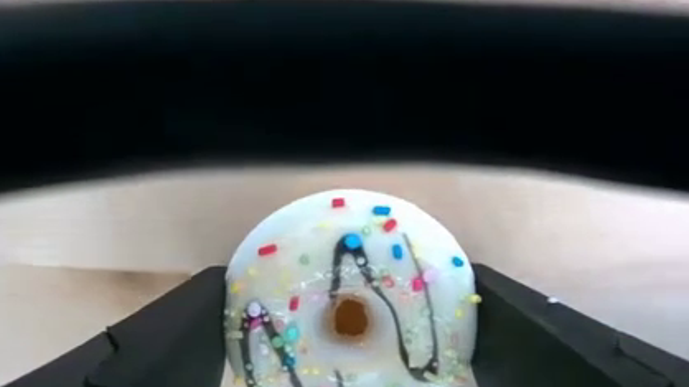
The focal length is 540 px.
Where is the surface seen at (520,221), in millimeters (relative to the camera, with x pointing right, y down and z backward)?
(37, 6, -117)

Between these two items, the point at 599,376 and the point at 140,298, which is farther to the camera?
the point at 140,298

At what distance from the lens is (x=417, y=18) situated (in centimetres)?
10.3

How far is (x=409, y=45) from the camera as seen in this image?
0.105 metres

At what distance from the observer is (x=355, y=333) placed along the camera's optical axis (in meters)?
0.096

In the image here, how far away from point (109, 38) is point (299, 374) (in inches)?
2.87

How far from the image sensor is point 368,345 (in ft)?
0.314

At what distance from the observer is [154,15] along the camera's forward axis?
0.100 metres

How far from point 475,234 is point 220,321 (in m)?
0.057

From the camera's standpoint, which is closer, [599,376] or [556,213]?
[599,376]

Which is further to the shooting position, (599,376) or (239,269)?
(239,269)

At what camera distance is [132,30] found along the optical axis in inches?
3.94

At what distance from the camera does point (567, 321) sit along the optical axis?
0.082 meters

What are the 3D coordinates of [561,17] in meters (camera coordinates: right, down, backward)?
(0.041, -0.034, -0.105)

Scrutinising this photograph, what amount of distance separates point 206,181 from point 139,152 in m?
0.015

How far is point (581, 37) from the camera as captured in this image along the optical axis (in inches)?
4.20

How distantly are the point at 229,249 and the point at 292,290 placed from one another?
25 millimetres

